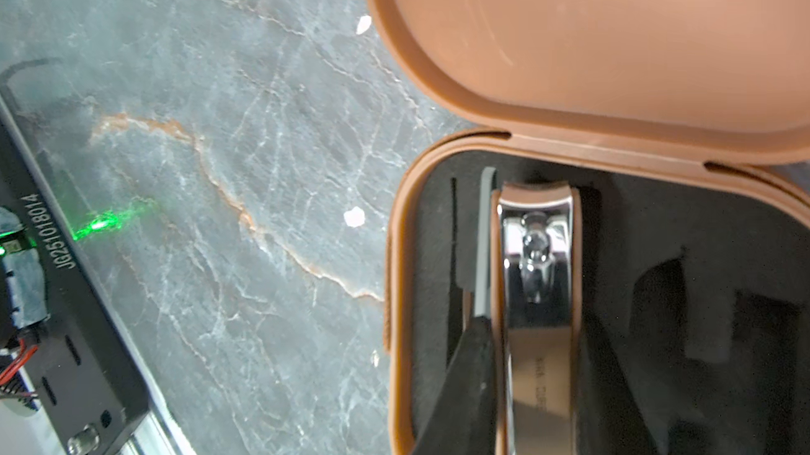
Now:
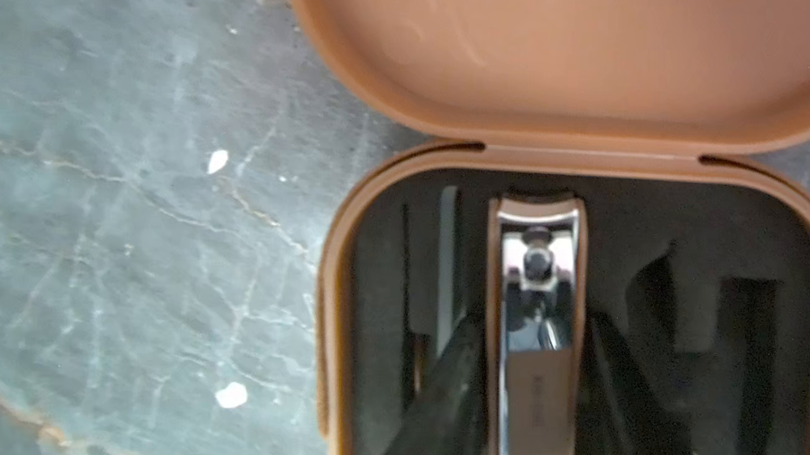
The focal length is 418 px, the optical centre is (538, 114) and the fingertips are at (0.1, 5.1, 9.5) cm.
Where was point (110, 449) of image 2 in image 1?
[277, 239]
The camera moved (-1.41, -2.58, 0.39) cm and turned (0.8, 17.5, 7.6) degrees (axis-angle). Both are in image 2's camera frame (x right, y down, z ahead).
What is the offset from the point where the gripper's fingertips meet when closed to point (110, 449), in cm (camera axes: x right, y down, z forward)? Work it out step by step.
Match in image 1: (277, 239)
Lens distortion: small, but non-square pixels can throw off triangulation
Depth ~ 11.5 cm
Right of the camera ~ -11.8 cm
Down from the camera ~ 8.6 cm
From the fingertips = (right, down, depth) - fingertips = (-11.8, 8.6, 11.5) - (0.1, 5.1, 9.5) = (-11.9, 3.5, 2.0) cm
Would closing now pinch that exact spot? no
